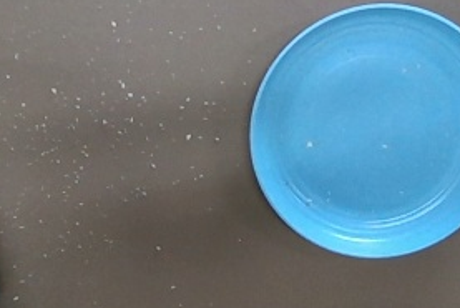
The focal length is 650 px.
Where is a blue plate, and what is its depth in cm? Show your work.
Pixel: (382, 112)
Edge pixels: (380, 4), (380, 257)
Size in pixels = 257 − 4 = 253 px
Actual size ≈ 19.8 cm
Depth = focal length × actual size / size in pixels = 650 × 19.8 / 253 = 50.9 cm
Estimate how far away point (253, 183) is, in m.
0.520
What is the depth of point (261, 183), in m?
0.494
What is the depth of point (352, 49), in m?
0.493
